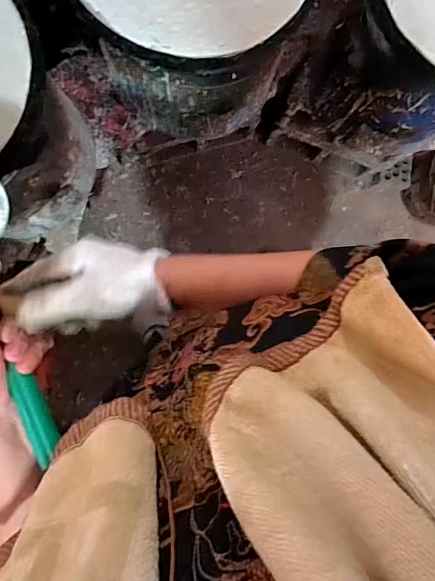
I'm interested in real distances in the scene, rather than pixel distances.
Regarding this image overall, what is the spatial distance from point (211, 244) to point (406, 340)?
1.309 metres

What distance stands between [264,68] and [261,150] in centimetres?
68.8

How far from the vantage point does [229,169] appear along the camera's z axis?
1.408 m

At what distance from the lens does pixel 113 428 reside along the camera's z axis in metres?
0.275

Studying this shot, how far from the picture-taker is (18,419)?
1.236 feet

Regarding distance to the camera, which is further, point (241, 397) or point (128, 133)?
point (128, 133)

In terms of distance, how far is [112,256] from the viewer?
0.366 m

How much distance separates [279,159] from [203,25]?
858 millimetres

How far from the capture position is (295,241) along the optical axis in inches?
56.55

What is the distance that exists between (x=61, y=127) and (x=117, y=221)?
74.8 cm

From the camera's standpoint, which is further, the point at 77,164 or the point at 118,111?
the point at 118,111

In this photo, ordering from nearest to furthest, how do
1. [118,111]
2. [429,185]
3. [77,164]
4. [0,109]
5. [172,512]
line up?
[172,512] → [0,109] → [77,164] → [118,111] → [429,185]

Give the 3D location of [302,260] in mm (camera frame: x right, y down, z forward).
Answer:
(80, -30, 384)

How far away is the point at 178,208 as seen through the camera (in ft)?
4.749

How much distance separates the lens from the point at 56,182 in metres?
0.779

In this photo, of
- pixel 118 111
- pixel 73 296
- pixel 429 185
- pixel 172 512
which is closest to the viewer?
pixel 172 512

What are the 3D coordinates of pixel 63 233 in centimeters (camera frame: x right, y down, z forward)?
(-34.5, -13.4, 97.7)

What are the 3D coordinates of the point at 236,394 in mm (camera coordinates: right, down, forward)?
(10, 48, 212)

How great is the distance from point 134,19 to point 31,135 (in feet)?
0.714

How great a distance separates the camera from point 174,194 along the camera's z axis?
56.32 inches

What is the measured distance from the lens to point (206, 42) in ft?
1.868

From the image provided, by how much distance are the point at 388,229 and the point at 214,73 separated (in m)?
1.028

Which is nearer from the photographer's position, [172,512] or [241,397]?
[241,397]
